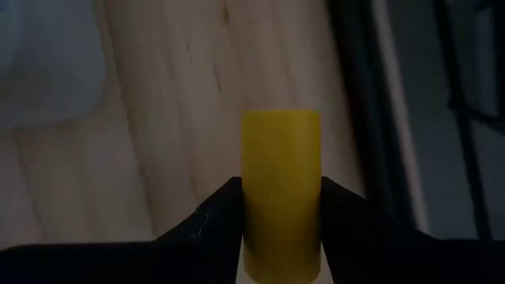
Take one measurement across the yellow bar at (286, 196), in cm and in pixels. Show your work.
True span ≈ 2.5 cm
Opposite edges: (244, 196), (319, 196)
Span in pixels = 319 - 244 = 75 px
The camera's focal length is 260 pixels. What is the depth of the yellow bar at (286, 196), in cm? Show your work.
Distance = focal length * true span / span in pixels = 260 * 2.5 / 75 = 8.7 cm
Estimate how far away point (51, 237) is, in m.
0.13
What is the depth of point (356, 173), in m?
0.16
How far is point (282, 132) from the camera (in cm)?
7.9
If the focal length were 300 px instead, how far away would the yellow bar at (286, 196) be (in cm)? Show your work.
Distance = focal length * true span / span in pixels = 300 * 2.5 / 75 = 10.0 cm
